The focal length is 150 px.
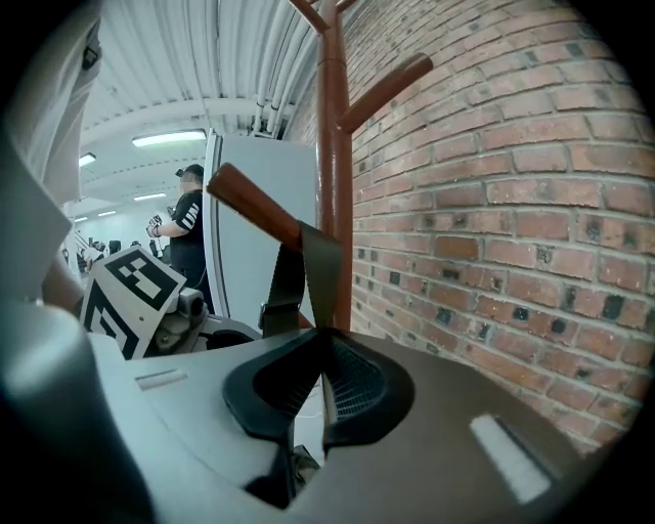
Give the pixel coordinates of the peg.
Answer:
(256, 210)

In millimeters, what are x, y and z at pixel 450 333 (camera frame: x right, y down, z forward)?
(305, 185, 302)

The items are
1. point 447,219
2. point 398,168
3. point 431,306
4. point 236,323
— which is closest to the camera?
point 236,323

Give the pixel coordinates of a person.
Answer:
[189,226]

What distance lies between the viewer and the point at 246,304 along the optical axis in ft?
2.051

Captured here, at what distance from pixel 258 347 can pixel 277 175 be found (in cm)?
69.8

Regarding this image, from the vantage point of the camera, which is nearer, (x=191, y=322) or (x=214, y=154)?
(x=191, y=322)

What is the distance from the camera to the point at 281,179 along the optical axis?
0.620m

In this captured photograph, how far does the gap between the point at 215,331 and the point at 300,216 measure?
61.8 cm

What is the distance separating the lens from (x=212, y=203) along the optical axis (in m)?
0.514

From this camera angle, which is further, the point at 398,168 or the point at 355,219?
the point at 355,219

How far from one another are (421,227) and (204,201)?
0.758 meters

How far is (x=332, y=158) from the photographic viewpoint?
0.391 ft

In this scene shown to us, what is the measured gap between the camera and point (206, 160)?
1.517 feet

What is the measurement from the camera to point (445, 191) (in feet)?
0.964

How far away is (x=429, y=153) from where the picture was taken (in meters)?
0.306

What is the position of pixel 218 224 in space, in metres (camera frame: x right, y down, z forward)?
(-0.440, -0.138, 0.540)

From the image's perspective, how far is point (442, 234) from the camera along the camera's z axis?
1.043 feet

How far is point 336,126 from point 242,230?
0.587 m
